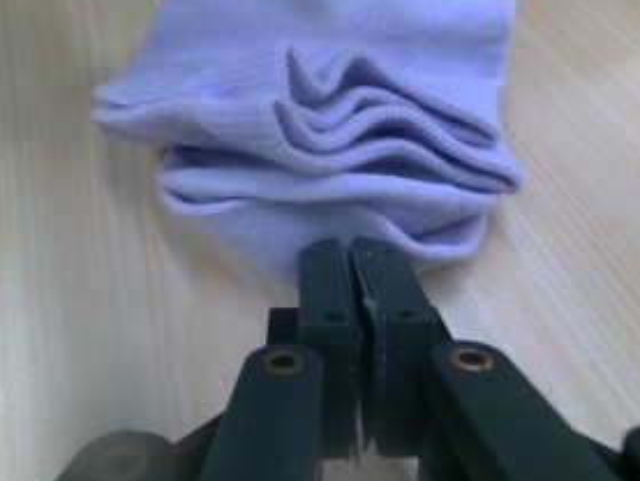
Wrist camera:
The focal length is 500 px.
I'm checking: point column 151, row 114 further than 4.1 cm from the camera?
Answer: Yes
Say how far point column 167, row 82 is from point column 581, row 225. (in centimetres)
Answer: The straight-line distance between point column 167, row 82 and point column 581, row 225 is 9.9 cm.
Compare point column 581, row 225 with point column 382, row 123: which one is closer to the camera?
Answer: For point column 581, row 225 versus point column 382, row 123, closer to the camera is point column 382, row 123.
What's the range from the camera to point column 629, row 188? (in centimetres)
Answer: Point column 629, row 188 sits 12.7 cm from the camera.
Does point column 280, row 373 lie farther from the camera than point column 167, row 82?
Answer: No
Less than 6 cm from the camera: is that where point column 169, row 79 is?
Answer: No
